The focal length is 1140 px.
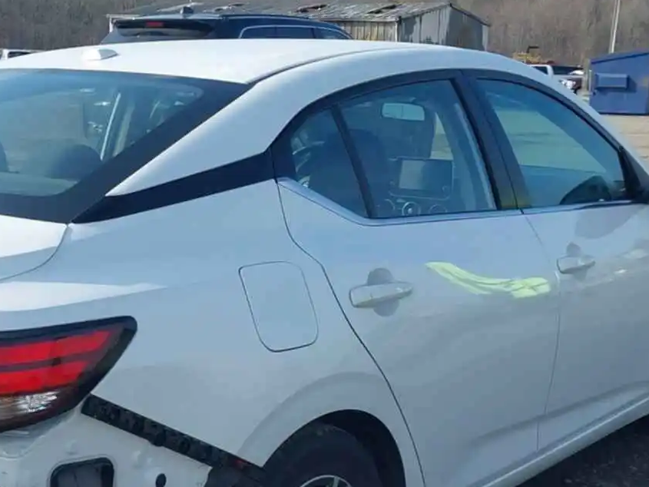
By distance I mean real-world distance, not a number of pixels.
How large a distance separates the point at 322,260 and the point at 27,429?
992 millimetres

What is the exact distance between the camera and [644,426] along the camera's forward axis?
17.9 ft

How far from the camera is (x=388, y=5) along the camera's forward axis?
36.6 metres

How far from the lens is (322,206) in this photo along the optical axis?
307 cm

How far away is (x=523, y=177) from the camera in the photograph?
13.2ft

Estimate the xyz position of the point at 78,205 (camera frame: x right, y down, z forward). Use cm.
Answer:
(-57, -9, 259)

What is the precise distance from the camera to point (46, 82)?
135 inches

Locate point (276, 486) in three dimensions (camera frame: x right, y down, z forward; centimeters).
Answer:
(-11, 58, 272)

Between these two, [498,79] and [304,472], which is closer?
[304,472]

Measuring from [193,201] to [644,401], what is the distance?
2.69 meters

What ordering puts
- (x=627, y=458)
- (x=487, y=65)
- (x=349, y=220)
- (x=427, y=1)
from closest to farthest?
(x=349, y=220), (x=487, y=65), (x=627, y=458), (x=427, y=1)

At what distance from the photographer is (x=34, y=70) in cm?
359

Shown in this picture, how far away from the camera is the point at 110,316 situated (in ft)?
7.69

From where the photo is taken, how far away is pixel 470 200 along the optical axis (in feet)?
12.2

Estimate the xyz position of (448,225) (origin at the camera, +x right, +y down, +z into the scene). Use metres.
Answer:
(0.36, -0.05, 3.51)

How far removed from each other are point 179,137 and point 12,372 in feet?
2.93

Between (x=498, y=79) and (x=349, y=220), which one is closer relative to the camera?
(x=349, y=220)

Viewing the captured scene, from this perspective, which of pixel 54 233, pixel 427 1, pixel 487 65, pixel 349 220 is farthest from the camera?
pixel 427 1

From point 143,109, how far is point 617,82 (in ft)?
119

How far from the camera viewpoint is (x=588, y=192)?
4404 mm

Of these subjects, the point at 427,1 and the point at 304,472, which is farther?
the point at 427,1

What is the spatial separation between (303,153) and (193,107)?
0.32m

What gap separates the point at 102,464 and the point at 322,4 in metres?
32.9
